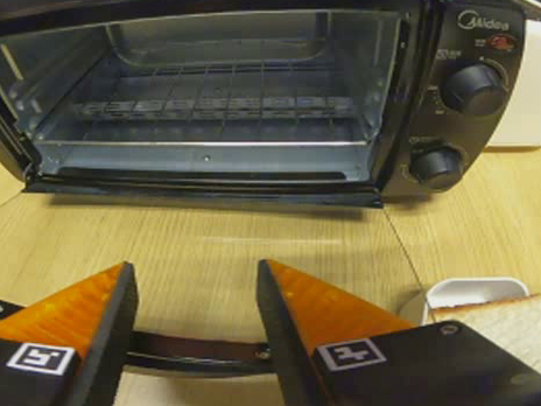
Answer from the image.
What is the depth value of pixel (34, 92)?
0.268 m
Which lies at the greater depth: pixel (77, 338) or pixel (307, 186)?
Pixel (307, 186)
Roughly how much farther back than pixel (285, 298) is pixel (35, 89)?
0.146 m
Is pixel (142, 176) more than 0.6 m from where the picture was taken? Reply YES or NO.
NO
distance camera pixel (33, 324)
0.093 m
How much is the distance from pixel (77, 338) to pixel (142, 176)?
0.222 m
